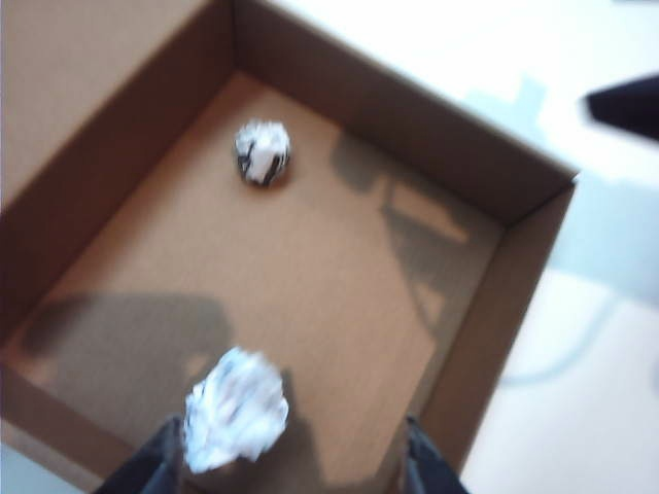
How much approach distance remains between the fingertips and the whitish paper ball located at (262, 141), in centimetres? Round it. Around 17 cm.
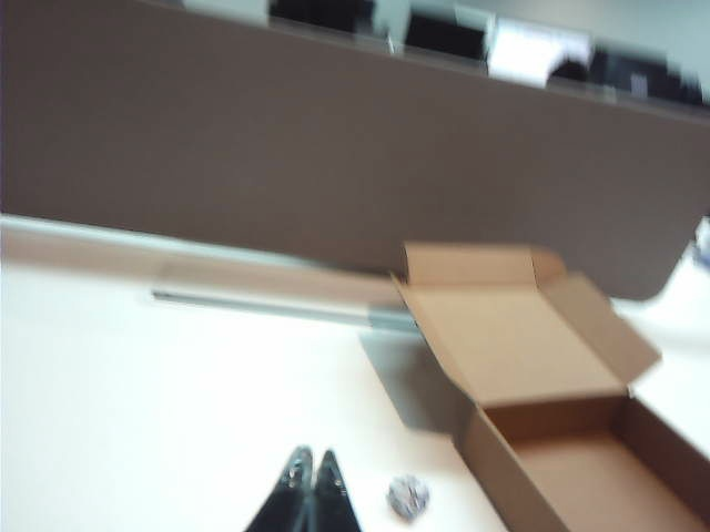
How much approach distance remains between the fingertips and the whitish paper ball, in centimetres? Round it. Around 21 cm.
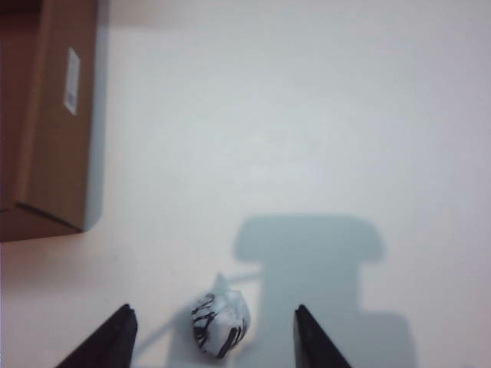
How much approach distance remains between the fingertips and the whitish paper ball, in centimetres? Round it. Around 5 cm.
